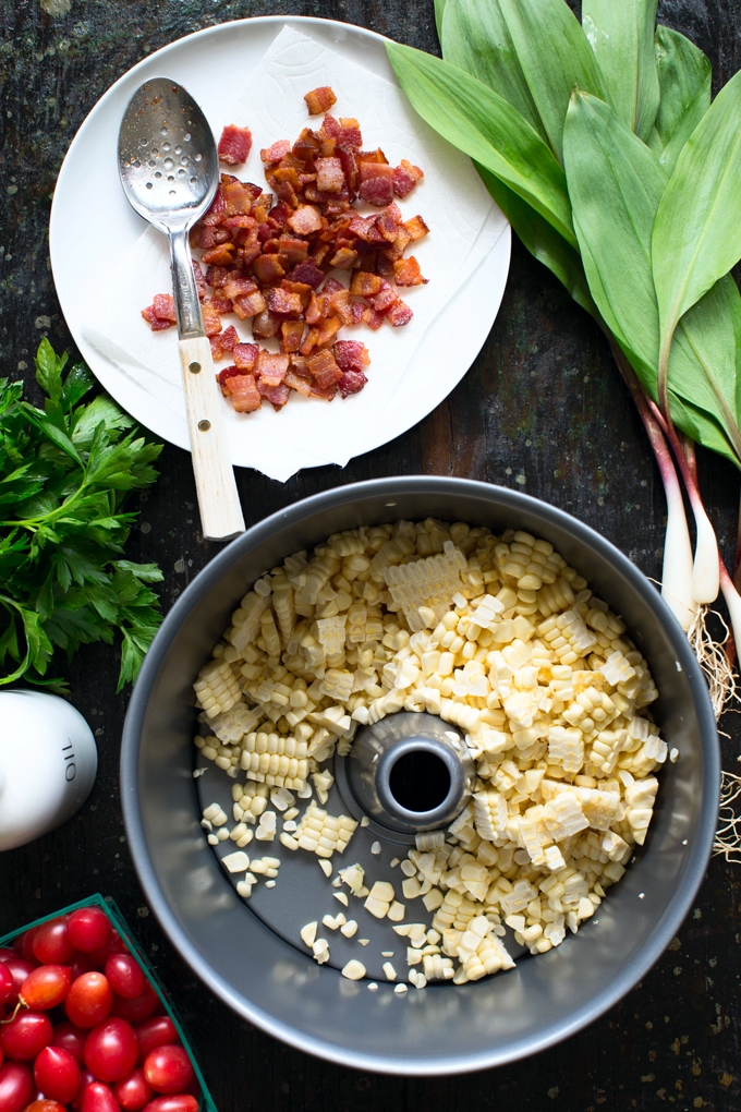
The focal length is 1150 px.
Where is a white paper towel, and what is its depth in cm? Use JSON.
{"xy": [387, 347], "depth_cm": 58.0}
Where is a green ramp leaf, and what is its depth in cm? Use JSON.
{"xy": [485, 131], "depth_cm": 56.9}
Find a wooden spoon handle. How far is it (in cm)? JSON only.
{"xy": [208, 443], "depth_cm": 54.3}
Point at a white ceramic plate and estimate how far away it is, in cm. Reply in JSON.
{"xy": [122, 226], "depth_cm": 58.1}
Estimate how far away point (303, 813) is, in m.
0.567
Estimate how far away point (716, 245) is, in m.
0.566
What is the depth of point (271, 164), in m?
0.581
